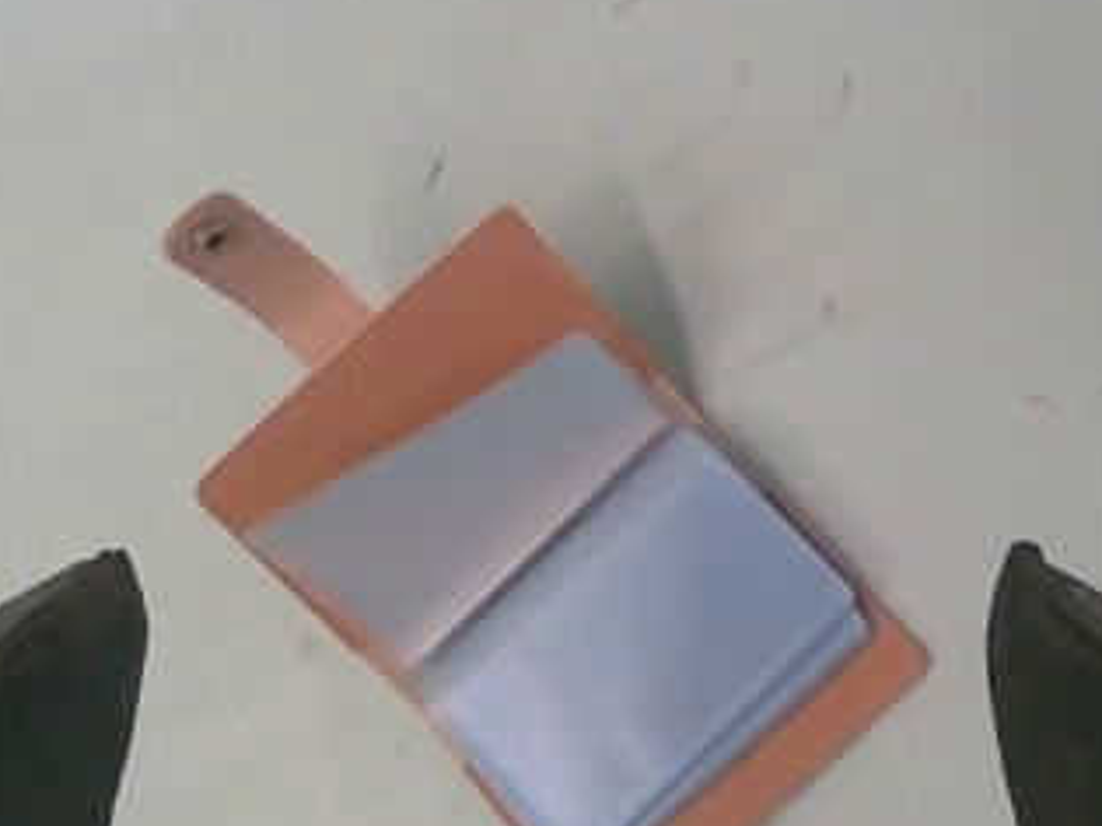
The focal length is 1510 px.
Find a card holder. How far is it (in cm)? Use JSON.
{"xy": [484, 491], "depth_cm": 37.6}
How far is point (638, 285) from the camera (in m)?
0.402
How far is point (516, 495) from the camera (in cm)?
37.8
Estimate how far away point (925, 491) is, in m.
0.374
